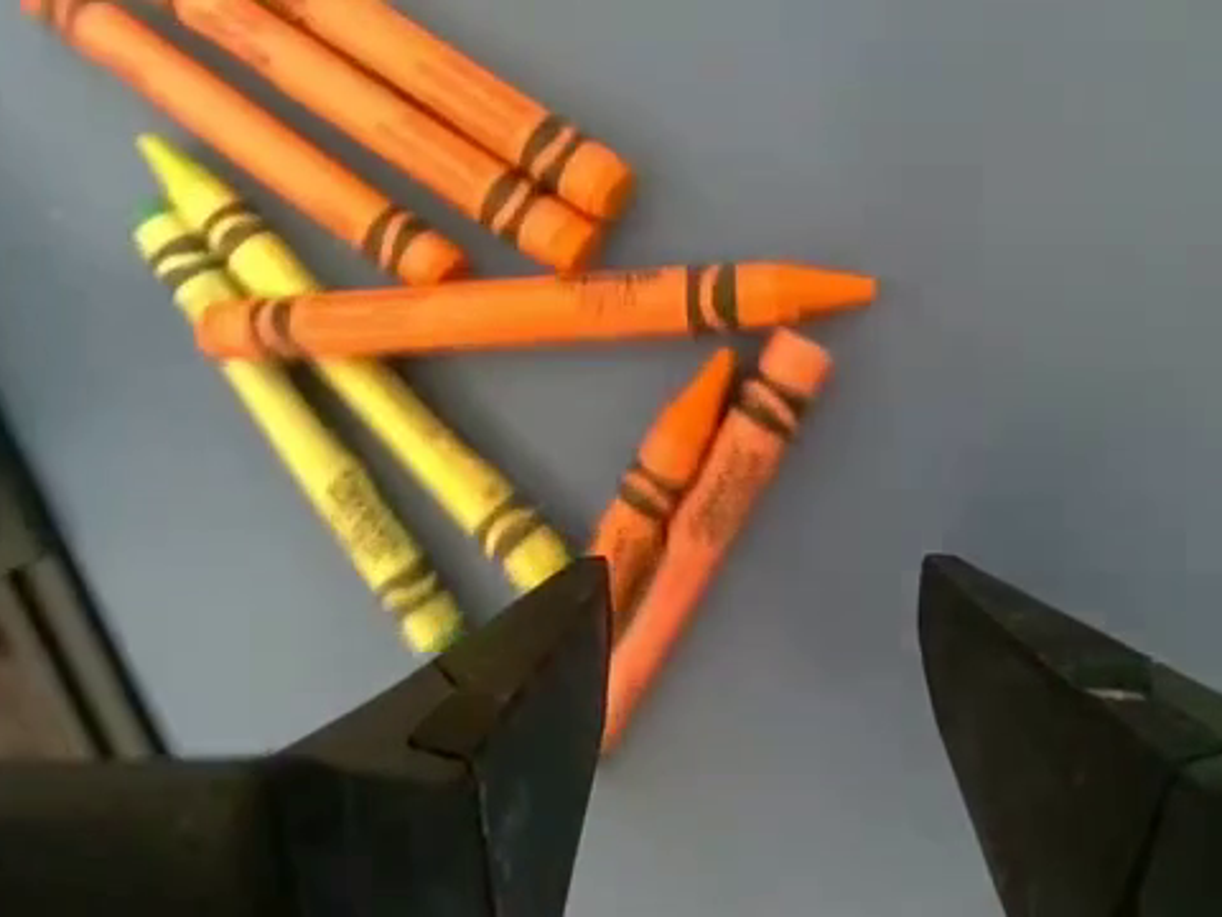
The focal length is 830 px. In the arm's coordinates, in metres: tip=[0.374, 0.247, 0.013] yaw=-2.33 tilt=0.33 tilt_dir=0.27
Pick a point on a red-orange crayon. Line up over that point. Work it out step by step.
Red-orange crayon: at (775, 396)
Where the gripper would land: (786, 573)
Error right in the image ≈ -0.001 m
Error up in the image ≈ 0.025 m
Image right, in the arm's axes = (cos(yaw), sin(yaw)) = (cos(-2.33), sin(-2.33)) = (-0.688, -0.725)
Image up, in the arm's axes = (-sin(yaw), cos(yaw)) = (0.725, -0.688)
Move = error right · image right + error up · image up = -0.001 · (-0.688, -0.725) + 0.025 · (0.725, -0.688) = (0.019, -0.016) m
Goal = tip + move = (0.374, 0.247) + (0.019, -0.016) = (0.393, 0.231) m
Distance to move = √(0.019² + (-0.016)²) = 0.025 m
Lined up to begin with (within 0.02 m)? 0.025 ≥ 0.02, so no
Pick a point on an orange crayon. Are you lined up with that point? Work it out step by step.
Orange crayon: at (706, 296)
Where the gripper would land: (786, 573)
Error right in the image ≈ -0.010 m
Error up in the image ≈ 0.038 m
Image right, in the arm's axes = (cos(yaw), sin(yaw)) = (cos(-2.33), sin(-2.33)) = (-0.688, -0.725)
Image up, in the arm's axes = (-sin(yaw), cos(yaw)) = (0.725, -0.688)
Move = error right · image right + error up · image up = -0.010 · (-0.688, -0.725) + 0.038 · (0.725, -0.688) = (0.034, -0.019) m
Goal = tip + move = (0.374, 0.247) + (0.034, -0.019) = (0.408, 0.228) m
Distance to move = √(0.034² + (-0.019)²) = 0.039 m
Lined up (within 0.02 m)? 0.039 ≥ 0.02, so no
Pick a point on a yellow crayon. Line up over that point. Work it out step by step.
Yellow crayon: at (332, 480)
Where the gripper would land: (786, 573)
Error right in the image ≈ -0.068 m
Error up in the image ≈ 0.011 m
Image right, in the arm's axes = (cos(yaw), sin(yaw)) = (cos(-2.33), sin(-2.33)) = (-0.688, -0.725)
Image up, in the arm's axes = (-sin(yaw), cos(yaw)) = (0.725, -0.688)
Move = error right · image right + error up · image up = -0.068 · (-0.688, -0.725) + 0.011 · (0.725, -0.688) = (0.055, 0.042) m
Goal = tip + move = (0.374, 0.247) + (0.055, 0.042) = (0.429, 0.289) m
Distance to move = √(0.055² + 0.042²) = 0.069 m
Lined up to begin with (within 0.02 m)? 0.069 ≥ 0.02, so no
